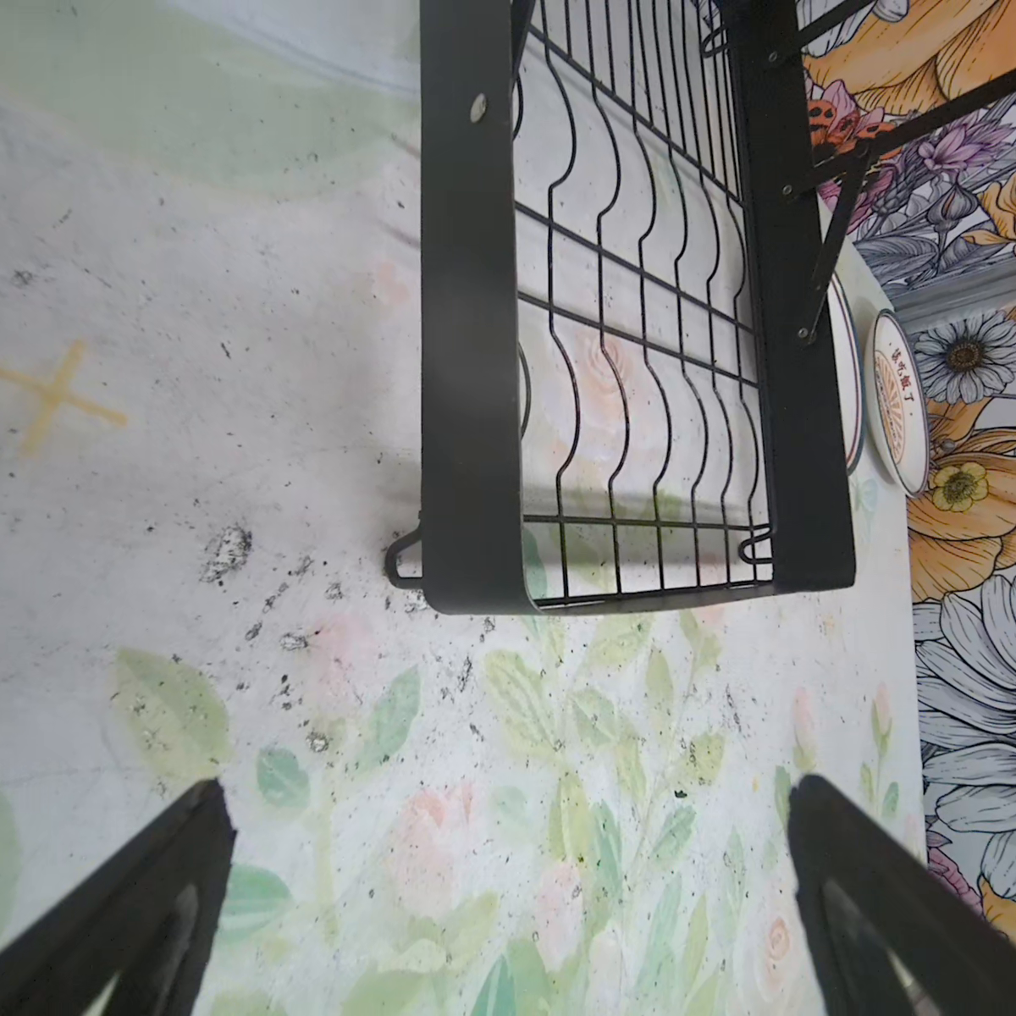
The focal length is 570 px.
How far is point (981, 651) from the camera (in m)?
0.666
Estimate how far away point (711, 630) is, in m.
0.359
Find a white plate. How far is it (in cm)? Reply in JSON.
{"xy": [897, 400], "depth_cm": 68.4}
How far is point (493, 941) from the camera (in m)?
0.225
